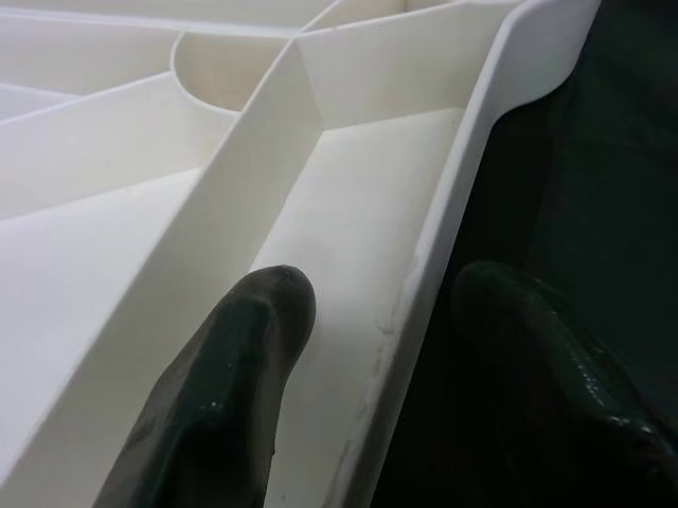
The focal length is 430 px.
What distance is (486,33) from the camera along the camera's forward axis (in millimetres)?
115

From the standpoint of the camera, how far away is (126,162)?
162mm

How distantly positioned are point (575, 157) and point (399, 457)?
0.313 ft

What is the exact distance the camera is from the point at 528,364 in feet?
0.224

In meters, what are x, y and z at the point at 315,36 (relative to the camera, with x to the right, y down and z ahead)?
(-0.009, -0.063, 0.128)

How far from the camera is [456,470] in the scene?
77 millimetres

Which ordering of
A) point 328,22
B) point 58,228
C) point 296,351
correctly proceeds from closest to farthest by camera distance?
1. point 296,351
2. point 328,22
3. point 58,228

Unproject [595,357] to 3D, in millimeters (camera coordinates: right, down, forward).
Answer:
(36, 16, 62)

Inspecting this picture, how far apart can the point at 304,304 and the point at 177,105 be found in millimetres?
81

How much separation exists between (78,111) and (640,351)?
178 millimetres

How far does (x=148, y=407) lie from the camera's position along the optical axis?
6.1 cm

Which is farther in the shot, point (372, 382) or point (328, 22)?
point (328, 22)

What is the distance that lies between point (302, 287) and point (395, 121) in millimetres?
71

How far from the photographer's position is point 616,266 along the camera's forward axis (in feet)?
0.332

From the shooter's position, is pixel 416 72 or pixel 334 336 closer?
pixel 334 336

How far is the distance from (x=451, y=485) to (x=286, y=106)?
118 millimetres

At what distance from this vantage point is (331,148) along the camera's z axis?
155 mm

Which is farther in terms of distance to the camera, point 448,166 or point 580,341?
point 448,166

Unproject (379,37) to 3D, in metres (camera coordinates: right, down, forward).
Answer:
(0.010, -0.061, 0.124)

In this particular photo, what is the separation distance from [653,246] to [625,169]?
2.5cm

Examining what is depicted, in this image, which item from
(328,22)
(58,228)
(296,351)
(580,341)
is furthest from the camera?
(58,228)

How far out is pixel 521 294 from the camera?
0.080m

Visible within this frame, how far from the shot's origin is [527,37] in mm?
110
